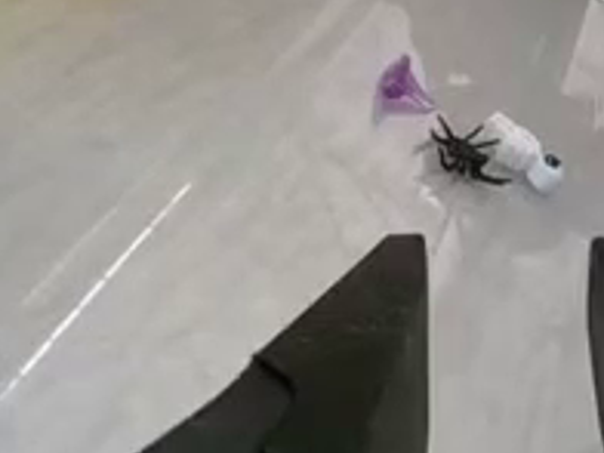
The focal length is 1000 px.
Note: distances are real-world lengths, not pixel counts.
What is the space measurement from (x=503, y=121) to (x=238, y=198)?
0.405 ft

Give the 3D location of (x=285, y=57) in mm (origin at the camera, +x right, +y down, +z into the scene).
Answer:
(-5, -60, 349)

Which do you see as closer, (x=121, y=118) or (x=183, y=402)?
(x=183, y=402)

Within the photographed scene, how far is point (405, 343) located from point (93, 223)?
0.198 m

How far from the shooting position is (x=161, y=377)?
0.812 ft

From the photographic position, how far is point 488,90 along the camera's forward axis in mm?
396

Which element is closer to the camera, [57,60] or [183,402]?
[183,402]

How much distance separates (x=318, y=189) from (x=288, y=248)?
2.9cm

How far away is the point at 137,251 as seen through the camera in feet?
0.880

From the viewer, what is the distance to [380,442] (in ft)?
0.228

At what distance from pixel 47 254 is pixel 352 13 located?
178 mm

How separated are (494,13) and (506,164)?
0.354 ft

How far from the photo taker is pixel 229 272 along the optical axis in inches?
10.91

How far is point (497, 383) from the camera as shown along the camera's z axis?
294 millimetres

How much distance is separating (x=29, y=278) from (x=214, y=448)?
19.3 cm

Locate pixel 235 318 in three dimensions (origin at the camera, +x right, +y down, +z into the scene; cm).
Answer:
(-1.6, 2.3, 26.8)

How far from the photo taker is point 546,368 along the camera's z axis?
306 mm

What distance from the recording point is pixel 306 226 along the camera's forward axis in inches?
11.83

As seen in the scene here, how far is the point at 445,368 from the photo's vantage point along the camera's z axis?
11.35 inches

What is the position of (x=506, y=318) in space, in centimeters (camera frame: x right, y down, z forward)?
(6.5, 2.9, 31.3)
